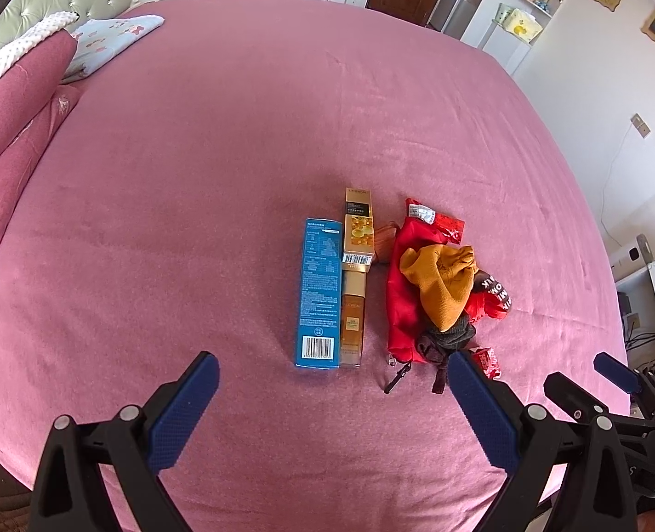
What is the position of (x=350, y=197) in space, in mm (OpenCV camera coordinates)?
(30, -93, 374)

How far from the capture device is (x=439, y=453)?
0.28 metres

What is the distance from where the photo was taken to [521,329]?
384 mm

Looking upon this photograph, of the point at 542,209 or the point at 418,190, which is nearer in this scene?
the point at 418,190

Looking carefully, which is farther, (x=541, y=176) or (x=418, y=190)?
(x=541, y=176)

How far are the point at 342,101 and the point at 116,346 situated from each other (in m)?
0.59

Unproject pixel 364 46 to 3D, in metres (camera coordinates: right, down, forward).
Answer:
(0.113, -0.694, 0.690)

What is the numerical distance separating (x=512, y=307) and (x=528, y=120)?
0.84 meters

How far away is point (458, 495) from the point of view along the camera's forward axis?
0.836 feet

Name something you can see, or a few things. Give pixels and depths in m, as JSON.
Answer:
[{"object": "crumpled red wrapper", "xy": [487, 361], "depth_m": 0.312}, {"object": "yellow pouch", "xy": [437, 284], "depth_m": 0.301}, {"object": "bed", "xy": [193, 174], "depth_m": 0.389}, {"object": "bottle", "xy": [353, 321], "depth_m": 0.316}, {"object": "blue box", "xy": [318, 293], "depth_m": 0.304}, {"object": "gold box", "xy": [359, 231], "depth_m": 0.333}]

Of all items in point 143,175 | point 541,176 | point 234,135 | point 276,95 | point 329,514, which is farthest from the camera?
point 541,176

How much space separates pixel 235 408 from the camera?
275mm

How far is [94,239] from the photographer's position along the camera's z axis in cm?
31.8

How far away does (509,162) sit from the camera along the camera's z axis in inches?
22.50

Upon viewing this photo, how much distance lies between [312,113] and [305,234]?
298 millimetres

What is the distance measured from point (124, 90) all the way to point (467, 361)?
2.612 feet

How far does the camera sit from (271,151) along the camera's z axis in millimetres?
430

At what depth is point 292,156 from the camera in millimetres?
433
